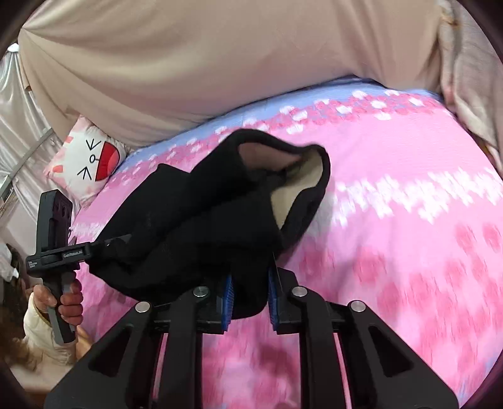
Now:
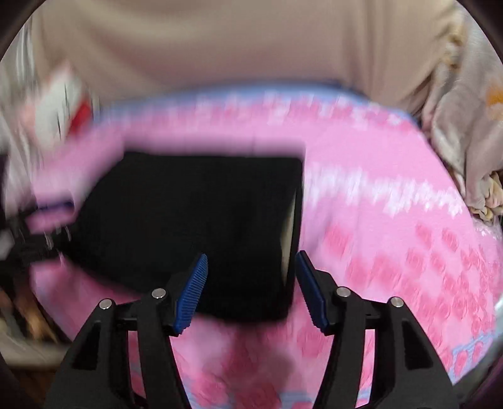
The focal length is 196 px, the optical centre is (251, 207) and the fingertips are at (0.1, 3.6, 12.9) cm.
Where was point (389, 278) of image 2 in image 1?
[425, 298]
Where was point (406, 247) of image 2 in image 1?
[445, 258]
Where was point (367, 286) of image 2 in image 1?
[402, 312]
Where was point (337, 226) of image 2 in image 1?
[368, 249]
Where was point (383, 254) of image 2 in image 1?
[420, 272]
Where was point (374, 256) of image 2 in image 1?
[410, 276]
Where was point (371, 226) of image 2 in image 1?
[406, 241]
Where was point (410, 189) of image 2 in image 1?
[445, 182]
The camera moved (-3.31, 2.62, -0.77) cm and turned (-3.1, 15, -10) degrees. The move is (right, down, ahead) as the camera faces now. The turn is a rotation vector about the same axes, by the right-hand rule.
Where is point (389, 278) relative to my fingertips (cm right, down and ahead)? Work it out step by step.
Same point in image 1: (425, 298)
Lens distortion: too large to triangulate
Estimated depth ≈ 15.6 cm
Right of the camera ≈ 14.4 cm
Down from the camera ≈ 7.4 cm
From the fingertips = (right, down, depth) − fingertips = (14.4, 7.4, 15.6) − (0.1, 3.6, 12.9) = (14.3, 3.8, 2.7) cm
Between the fingers? no
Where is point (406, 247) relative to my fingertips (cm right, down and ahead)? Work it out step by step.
Same point in image 1: (445, 258)
Lens distortion: too large to triangulate
Estimated depth ≈ 17.2 cm
Right of the camera ≈ 18.1 cm
Down from the camera ≈ 4.8 cm
From the fingertips = (right, down, depth) − fingertips = (18.1, 4.8, 17.2) − (0.1, 3.6, 12.9) = (18.0, 1.2, 4.3) cm
Between the fingers? no
